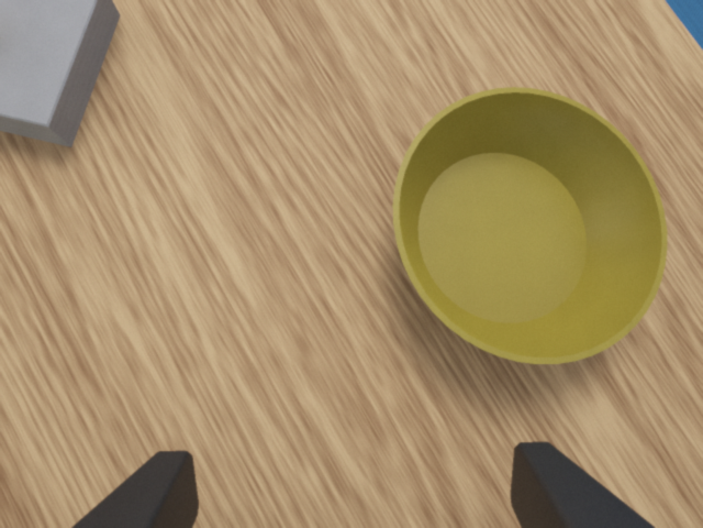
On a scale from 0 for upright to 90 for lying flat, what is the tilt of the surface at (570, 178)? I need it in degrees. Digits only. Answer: 32
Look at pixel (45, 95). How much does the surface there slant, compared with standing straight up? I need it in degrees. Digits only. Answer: 90
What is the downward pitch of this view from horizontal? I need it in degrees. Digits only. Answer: 78
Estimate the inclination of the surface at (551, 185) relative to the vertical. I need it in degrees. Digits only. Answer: 90
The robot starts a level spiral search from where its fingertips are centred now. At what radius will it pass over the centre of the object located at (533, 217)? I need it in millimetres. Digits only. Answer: 83
